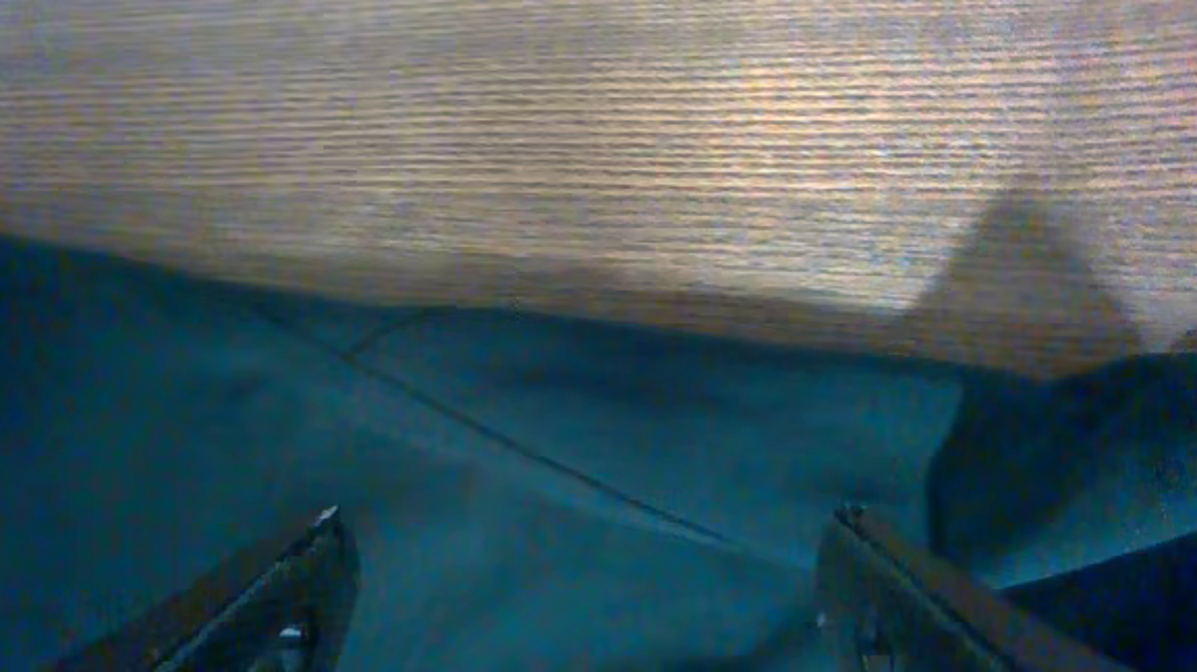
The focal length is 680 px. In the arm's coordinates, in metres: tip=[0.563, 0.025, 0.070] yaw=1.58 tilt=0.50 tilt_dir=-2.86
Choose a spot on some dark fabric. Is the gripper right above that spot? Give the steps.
Dark fabric: at (586, 473)
Where the gripper would land: (624, 456)
Offset right in the image ~ -0.009 m
Offset up in the image ~ -0.005 m
Image right, in the arm's axes = (cos(yaw), sin(yaw)) = (cos(1.58), sin(1.58)) = (-0.009, 1.000)
Image up, in the arm's axes = (-sin(yaw), cos(yaw)) = (-1.000, -0.009)
Move = offset right * image right + offset up * image up = -0.009 * (-0.009, 1.000) + (-0.005) * (-1.000, -0.009) = (0.005, -0.009) m
Target = tip + move = (0.563, 0.025) + (0.005, -0.009) = (0.568, 0.016) m
Length of the move = sqrt(0.005**2 + (-0.009)**2) = 0.010 m
Lined up (within 0.02 m)? 0.010 < 0.02, so yes
